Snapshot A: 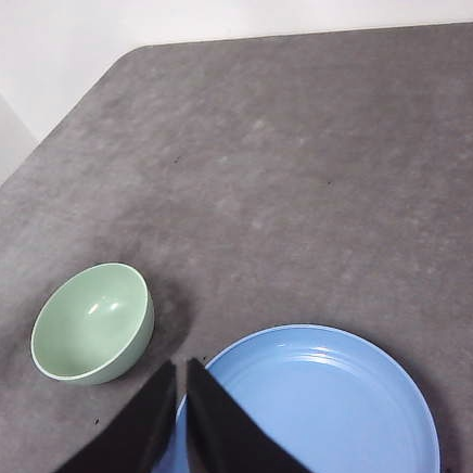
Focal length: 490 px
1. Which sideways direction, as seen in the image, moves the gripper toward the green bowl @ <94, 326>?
Left
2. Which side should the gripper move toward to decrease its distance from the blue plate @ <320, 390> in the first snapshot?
Right
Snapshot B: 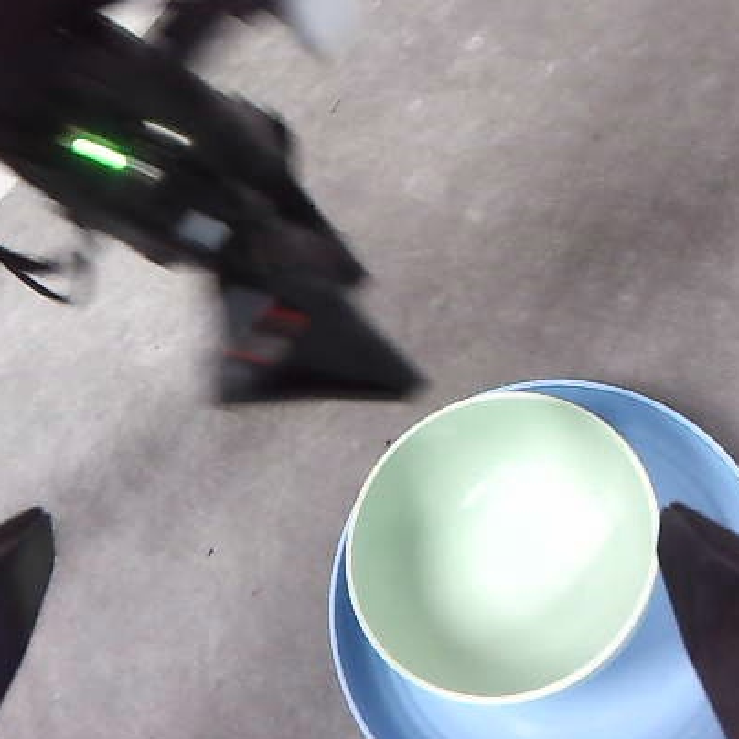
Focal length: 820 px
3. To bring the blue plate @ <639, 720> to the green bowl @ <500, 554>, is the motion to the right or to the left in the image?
Left
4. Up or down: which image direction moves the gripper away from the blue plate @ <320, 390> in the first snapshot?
Up
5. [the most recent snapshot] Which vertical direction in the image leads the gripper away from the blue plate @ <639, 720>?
Up
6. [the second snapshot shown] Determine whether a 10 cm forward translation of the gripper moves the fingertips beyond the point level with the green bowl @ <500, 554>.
No
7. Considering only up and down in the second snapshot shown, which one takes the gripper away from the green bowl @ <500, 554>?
Up
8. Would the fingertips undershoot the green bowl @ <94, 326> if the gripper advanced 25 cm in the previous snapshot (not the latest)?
Yes
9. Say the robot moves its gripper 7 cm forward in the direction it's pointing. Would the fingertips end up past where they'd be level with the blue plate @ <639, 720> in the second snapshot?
No
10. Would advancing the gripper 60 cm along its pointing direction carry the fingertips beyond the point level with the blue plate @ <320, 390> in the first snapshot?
Yes
